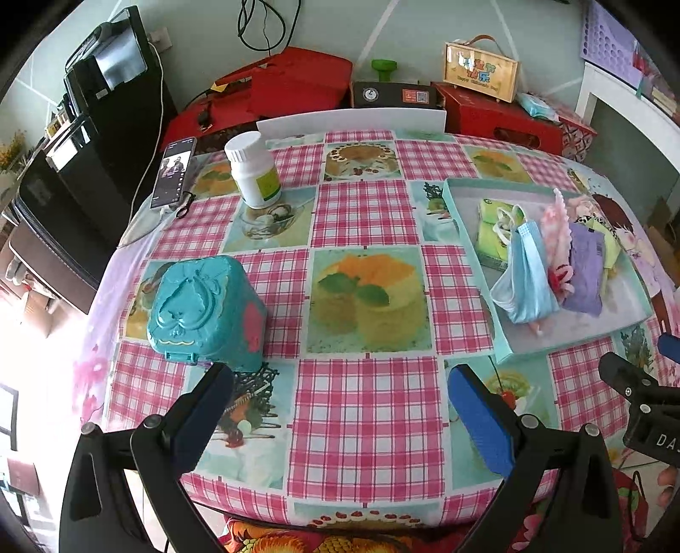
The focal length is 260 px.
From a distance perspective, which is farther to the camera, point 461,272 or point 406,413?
point 461,272

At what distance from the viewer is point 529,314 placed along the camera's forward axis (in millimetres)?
181

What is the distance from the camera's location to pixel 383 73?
0.541 metres

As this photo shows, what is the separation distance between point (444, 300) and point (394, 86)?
45.0 centimetres

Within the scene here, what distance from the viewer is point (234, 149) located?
0.842ft

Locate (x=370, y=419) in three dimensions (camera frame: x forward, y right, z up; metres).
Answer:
(0.190, 0.026, -0.102)

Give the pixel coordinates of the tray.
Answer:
(595, 319)

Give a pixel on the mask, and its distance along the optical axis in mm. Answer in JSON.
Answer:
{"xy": [527, 281], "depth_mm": 184}

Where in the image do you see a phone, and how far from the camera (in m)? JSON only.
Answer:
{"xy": [174, 170], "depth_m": 0.388}

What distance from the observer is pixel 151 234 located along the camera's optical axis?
0.347 meters

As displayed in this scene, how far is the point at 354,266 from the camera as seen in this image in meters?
0.267

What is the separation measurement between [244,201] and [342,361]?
28.1 centimetres

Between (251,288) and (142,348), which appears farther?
(142,348)

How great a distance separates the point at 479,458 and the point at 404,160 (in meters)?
0.402

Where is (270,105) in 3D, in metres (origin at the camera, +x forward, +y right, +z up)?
(0.440, -0.145, 0.397)

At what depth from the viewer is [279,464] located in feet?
0.571

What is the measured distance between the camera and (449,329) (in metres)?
0.222

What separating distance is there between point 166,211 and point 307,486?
458 millimetres

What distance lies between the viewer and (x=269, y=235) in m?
0.311

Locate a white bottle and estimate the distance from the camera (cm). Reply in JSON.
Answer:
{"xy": [253, 170], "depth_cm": 28.5}

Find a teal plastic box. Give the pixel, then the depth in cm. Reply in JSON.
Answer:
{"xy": [204, 306], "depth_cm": 16.0}

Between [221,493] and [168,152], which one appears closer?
[221,493]
